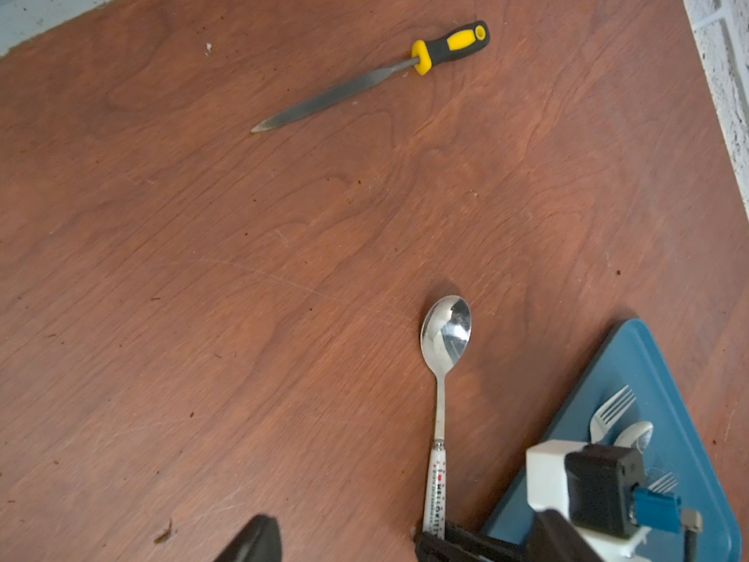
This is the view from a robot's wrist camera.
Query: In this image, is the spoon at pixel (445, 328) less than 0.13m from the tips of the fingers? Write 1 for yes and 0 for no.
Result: 0
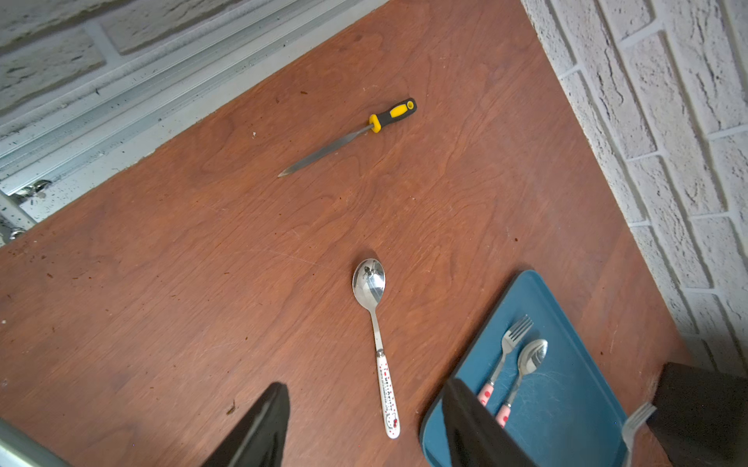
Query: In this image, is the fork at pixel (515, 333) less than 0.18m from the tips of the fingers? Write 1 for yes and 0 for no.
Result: 0
